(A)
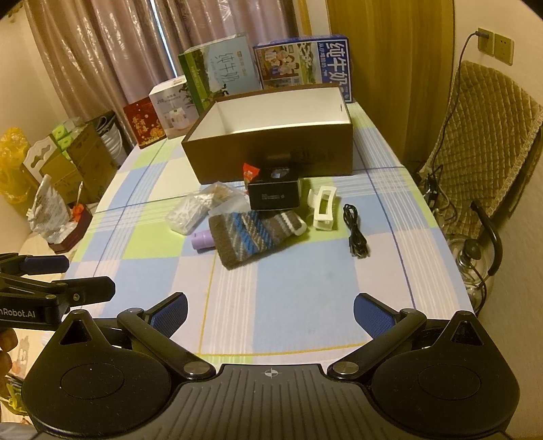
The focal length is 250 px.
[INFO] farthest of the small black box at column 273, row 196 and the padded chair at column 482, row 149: the padded chair
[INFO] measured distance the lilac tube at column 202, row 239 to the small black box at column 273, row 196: 139 mm
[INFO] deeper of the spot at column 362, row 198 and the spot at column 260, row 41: the spot at column 260, row 41
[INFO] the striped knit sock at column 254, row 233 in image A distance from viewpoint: 400 mm
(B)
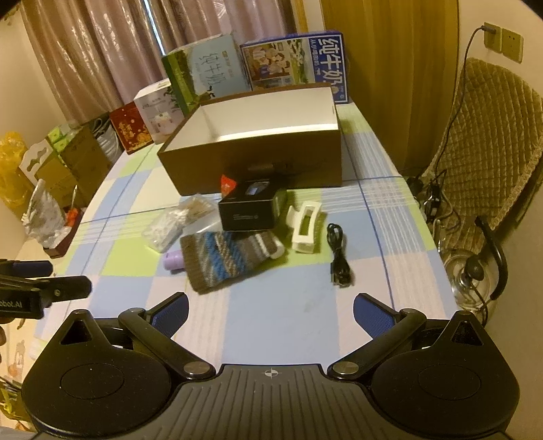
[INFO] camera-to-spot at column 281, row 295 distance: 329 mm
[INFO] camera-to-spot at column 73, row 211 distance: 1014 mm
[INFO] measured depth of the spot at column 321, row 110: 567 mm
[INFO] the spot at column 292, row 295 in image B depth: 326 mm
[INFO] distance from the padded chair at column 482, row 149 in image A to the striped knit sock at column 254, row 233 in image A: 782 mm
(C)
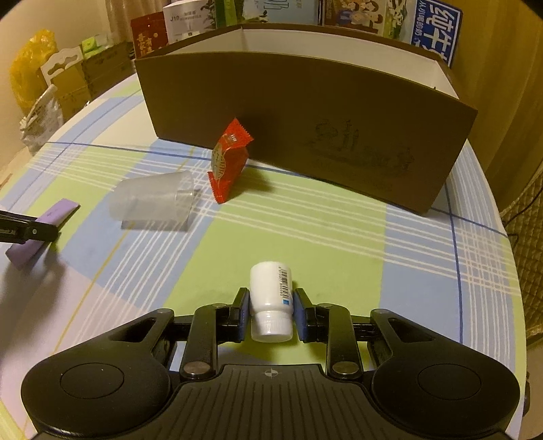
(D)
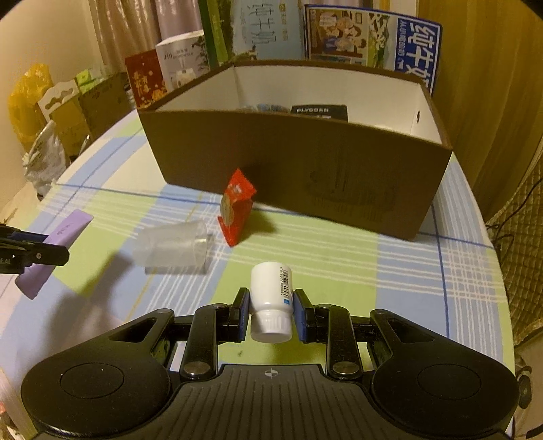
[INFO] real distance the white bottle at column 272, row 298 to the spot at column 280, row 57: 492 mm
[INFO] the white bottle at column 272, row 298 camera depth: 129 mm
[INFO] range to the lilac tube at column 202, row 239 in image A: 415 mm
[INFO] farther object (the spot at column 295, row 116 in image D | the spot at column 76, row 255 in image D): the spot at column 76, row 255 in image D
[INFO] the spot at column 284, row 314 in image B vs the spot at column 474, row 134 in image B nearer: the spot at column 284, row 314 in image B
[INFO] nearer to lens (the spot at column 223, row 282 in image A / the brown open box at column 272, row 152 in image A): the spot at column 223, row 282 in image A
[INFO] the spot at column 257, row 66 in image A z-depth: 641 mm
